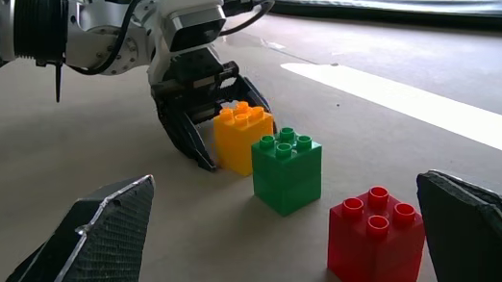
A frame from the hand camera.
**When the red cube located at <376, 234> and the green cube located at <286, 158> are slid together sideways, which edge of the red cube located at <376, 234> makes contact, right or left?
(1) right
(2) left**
(2)

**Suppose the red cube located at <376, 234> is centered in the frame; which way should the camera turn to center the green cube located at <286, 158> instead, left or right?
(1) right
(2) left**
(2)

